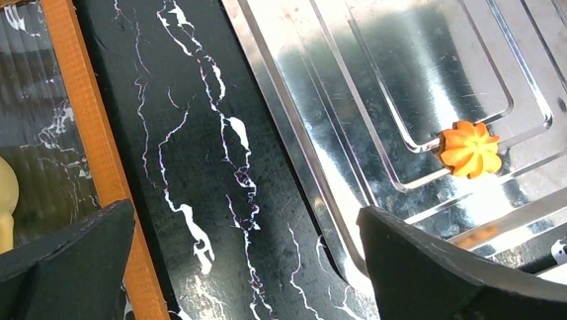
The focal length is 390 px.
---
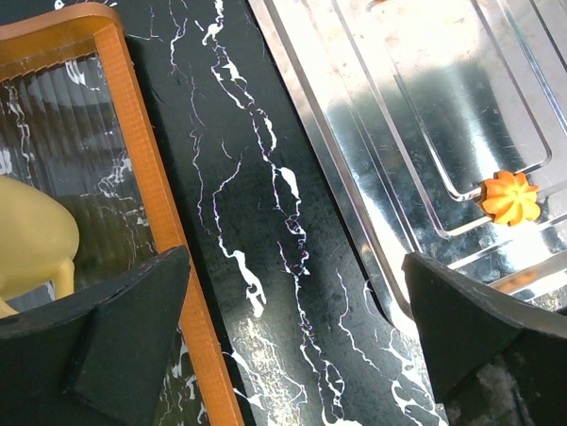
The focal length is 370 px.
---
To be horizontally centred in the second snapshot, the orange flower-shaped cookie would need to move left.
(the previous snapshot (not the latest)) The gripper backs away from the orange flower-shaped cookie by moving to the left.
